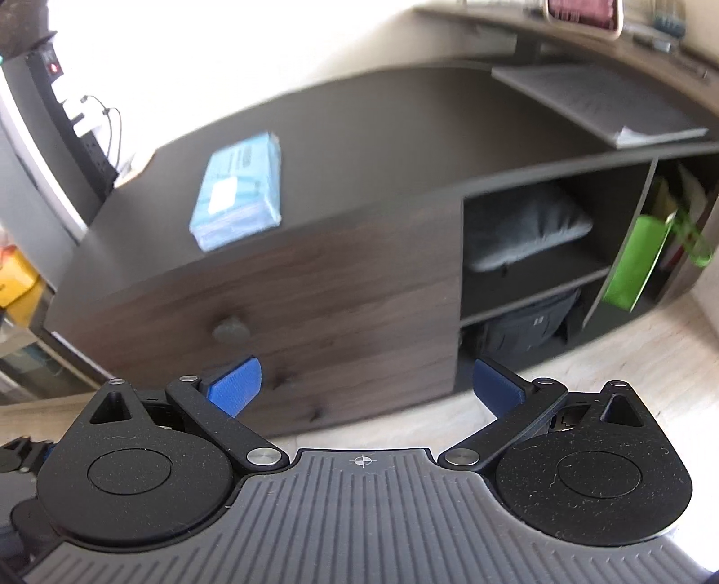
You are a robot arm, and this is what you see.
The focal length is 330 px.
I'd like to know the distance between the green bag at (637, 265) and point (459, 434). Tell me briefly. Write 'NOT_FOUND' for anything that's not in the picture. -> 60.9cm
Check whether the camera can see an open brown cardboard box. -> Nope.
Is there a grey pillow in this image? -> Yep.
